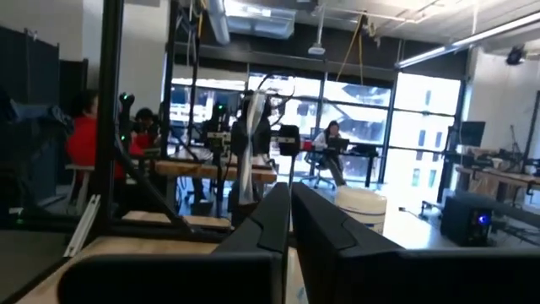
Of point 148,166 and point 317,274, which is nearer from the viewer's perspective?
point 317,274

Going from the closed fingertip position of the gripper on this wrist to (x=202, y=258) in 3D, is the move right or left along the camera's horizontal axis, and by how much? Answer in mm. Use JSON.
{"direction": "left", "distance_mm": 19}

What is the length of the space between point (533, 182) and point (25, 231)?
3.61 metres

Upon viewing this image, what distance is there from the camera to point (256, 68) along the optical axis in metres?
4.47

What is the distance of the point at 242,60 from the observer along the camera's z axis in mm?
4439

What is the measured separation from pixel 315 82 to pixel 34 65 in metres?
3.64

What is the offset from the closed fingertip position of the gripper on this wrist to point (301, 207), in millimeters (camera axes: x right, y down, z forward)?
(0, 0, -21)

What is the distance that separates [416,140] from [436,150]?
40.3 centimetres

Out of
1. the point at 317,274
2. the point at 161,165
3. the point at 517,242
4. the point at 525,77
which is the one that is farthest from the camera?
the point at 525,77

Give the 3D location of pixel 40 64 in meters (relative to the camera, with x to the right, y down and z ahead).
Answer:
(-2.420, -0.891, 2.879)

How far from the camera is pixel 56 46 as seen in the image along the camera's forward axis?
10.165ft

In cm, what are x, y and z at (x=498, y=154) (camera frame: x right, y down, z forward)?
(268.7, 6.2, 317.9)

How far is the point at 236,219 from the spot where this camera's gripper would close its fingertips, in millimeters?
657

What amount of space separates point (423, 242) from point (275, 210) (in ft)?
11.10

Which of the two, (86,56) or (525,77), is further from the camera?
(525,77)

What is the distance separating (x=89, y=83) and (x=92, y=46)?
1.508 ft

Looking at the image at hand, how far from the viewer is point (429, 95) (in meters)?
4.61

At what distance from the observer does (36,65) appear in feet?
9.33

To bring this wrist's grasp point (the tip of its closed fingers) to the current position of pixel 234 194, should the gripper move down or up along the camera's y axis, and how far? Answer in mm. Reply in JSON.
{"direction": "down", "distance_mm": 100}

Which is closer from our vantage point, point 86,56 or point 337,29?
point 86,56

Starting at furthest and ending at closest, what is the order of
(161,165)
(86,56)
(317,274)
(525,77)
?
(525,77)
(86,56)
(161,165)
(317,274)

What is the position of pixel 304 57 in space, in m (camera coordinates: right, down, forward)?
(0.581, -1.499, 4.483)

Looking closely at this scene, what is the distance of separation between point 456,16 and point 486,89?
1390 mm

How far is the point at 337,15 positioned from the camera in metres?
4.05

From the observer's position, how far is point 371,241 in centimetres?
6.2

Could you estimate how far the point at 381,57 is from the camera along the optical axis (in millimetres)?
4528

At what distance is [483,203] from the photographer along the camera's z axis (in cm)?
288.5
